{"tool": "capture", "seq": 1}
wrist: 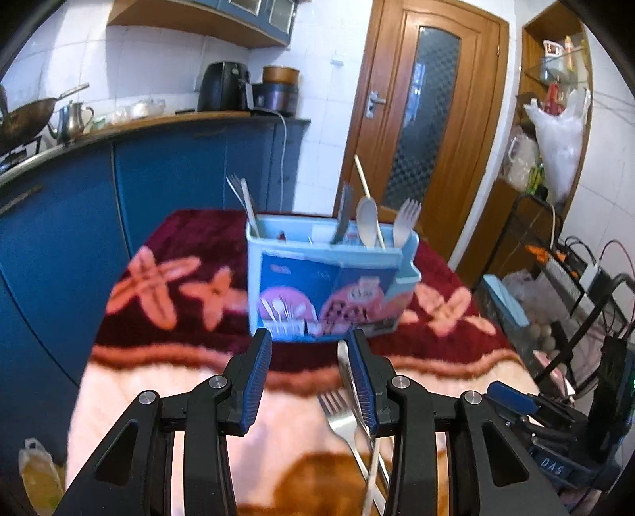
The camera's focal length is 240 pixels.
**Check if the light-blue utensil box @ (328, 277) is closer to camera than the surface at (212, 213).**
yes

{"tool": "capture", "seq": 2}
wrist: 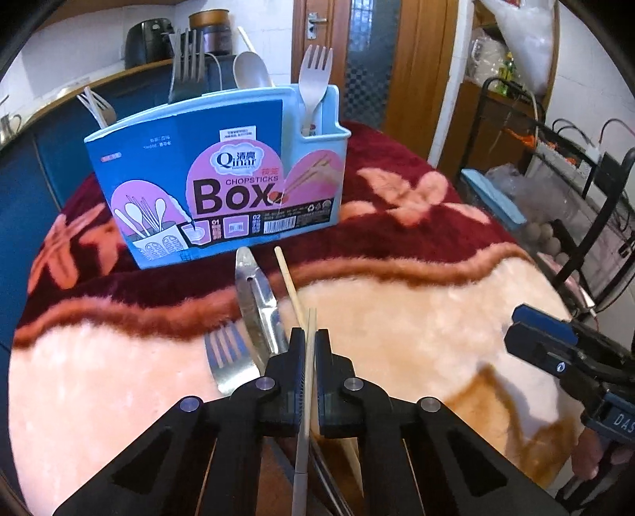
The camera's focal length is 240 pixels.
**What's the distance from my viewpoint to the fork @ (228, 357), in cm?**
12.3 cm

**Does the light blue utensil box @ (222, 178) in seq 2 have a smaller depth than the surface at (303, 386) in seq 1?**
yes

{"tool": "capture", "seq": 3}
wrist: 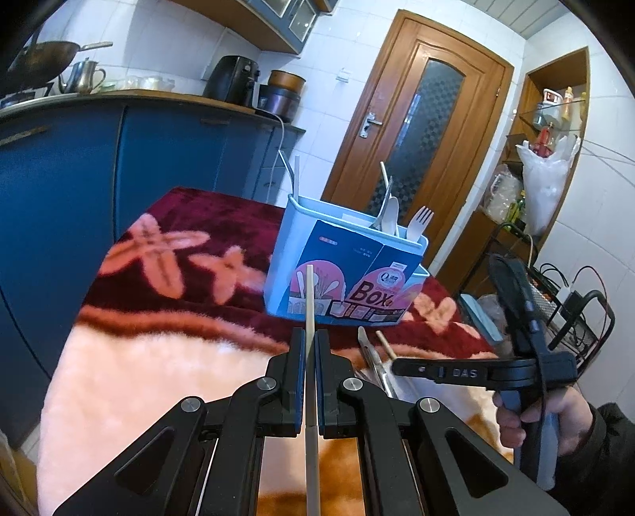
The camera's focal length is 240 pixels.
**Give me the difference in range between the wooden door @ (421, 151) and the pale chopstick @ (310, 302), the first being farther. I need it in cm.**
113.8 cm

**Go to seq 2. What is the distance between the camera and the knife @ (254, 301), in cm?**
14.6 cm

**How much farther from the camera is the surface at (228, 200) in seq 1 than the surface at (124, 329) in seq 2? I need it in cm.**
83.8 cm

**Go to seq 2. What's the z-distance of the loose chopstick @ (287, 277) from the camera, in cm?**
15.9 cm

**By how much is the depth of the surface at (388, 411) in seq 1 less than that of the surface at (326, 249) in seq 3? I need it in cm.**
14.5 cm

